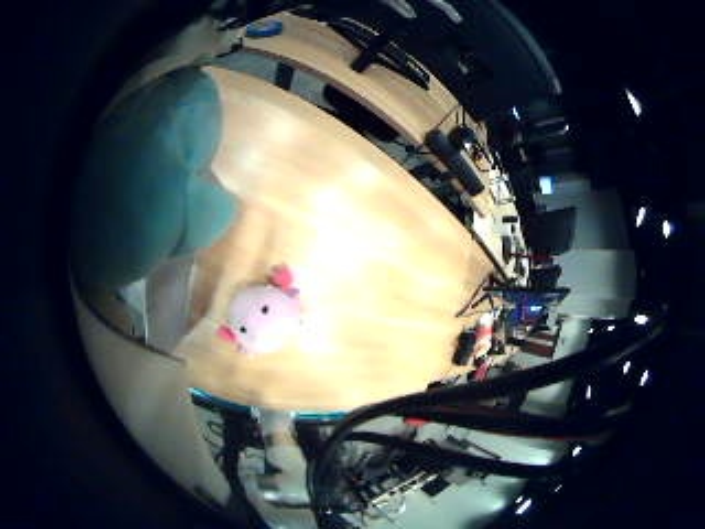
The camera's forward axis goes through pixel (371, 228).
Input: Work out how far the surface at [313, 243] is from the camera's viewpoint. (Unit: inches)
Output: 13.4
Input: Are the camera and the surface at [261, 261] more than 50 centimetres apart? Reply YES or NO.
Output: NO.
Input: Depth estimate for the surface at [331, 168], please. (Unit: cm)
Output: 36.1
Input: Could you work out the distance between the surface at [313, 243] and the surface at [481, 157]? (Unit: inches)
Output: 31.0
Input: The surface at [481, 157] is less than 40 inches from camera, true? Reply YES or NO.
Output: YES.
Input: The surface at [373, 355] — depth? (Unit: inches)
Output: 16.1
